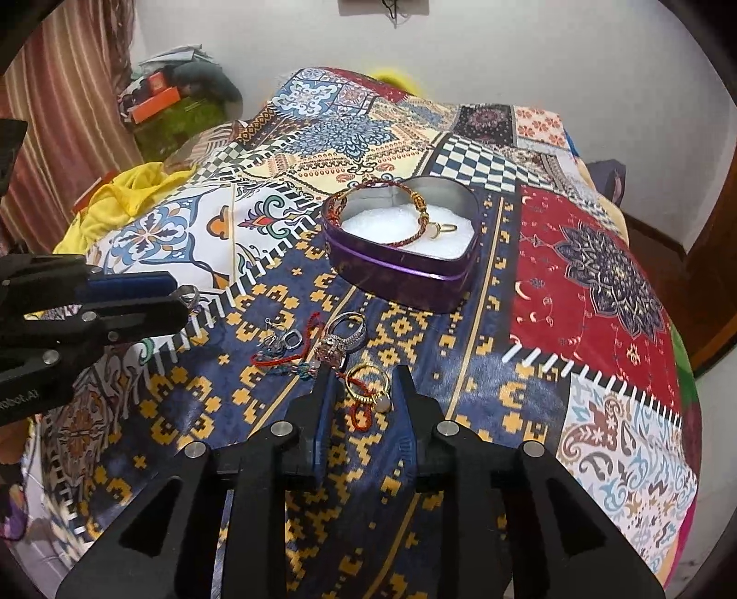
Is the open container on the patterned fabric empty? No, it has white padding and jewellery in it.
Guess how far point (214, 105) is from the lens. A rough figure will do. 122 centimetres
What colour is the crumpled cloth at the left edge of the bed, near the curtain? The crumpled cloth is yellow.
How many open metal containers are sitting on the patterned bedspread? Just one.
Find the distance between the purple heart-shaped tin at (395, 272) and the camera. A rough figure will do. 14 centimetres
